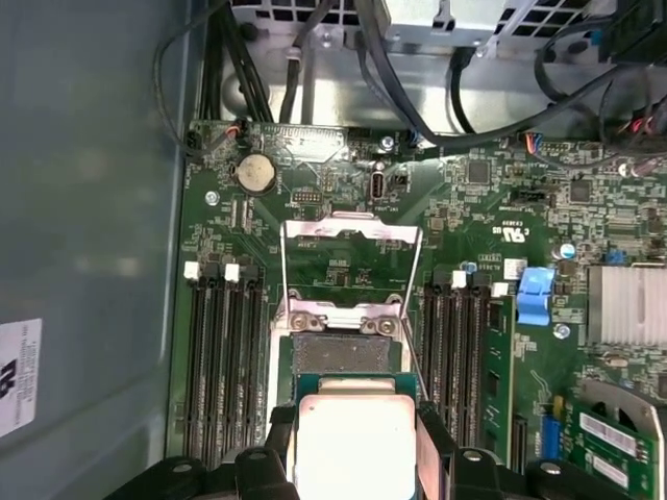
What's the z-distance of the surface at (370, 408) from the camera? Use cm. -> 14.8
How much distance separates the camera from the surface at (231, 141)? Use cm. -> 22.8
i need the depth for the surface at (400, 275)
Use cm. -> 22.5
So how far is the surface at (370, 408) from the surface at (244, 204)? Use cm. -> 12.9
Next: the surface at (73, 322) or the surface at (299, 206), which is closer to the camera? -> surface at (73, 322)
Depth of the surface at (244, 204) from the viewer? Use cm. -> 22.6
From this vantage point, how far off is the surface at (355, 311)? Use cm. -> 21.7
